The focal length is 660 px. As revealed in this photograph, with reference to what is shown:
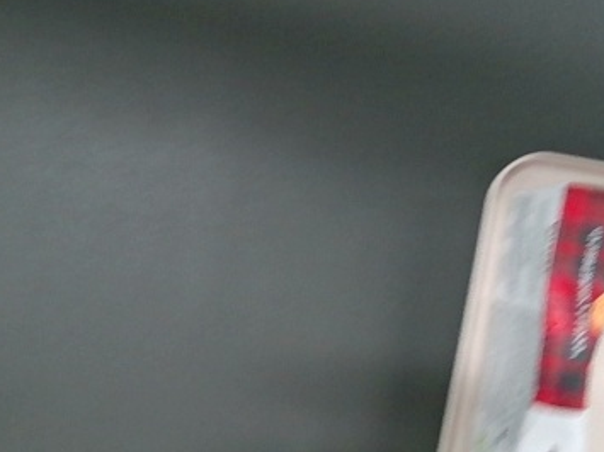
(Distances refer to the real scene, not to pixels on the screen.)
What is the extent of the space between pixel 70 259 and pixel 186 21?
178 mm

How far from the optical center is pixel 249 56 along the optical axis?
1.492 feet

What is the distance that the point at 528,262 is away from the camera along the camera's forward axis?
15.72 inches

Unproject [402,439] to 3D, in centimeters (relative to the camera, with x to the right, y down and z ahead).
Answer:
(7.0, 14.8, 44.7)

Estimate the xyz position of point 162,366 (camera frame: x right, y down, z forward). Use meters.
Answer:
(-0.096, 0.097, 0.444)

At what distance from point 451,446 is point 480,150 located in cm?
20.4

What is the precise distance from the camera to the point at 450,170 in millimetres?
456

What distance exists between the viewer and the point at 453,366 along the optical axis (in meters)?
0.45

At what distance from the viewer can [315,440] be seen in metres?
0.45

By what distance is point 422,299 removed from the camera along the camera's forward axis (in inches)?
17.78

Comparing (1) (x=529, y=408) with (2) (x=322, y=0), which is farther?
(2) (x=322, y=0)

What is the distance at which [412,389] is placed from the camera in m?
0.45

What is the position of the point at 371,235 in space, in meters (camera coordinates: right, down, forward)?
(0.047, 0.007, 0.452)

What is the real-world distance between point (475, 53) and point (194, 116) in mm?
193

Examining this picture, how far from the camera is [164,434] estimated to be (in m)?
0.44

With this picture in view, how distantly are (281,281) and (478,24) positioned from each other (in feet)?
0.71

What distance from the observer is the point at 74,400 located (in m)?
0.44

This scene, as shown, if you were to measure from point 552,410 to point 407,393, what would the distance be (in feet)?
0.38

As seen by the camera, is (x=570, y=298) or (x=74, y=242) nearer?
(x=570, y=298)

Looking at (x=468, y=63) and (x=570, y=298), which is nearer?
(x=570, y=298)

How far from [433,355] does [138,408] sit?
8.12 inches
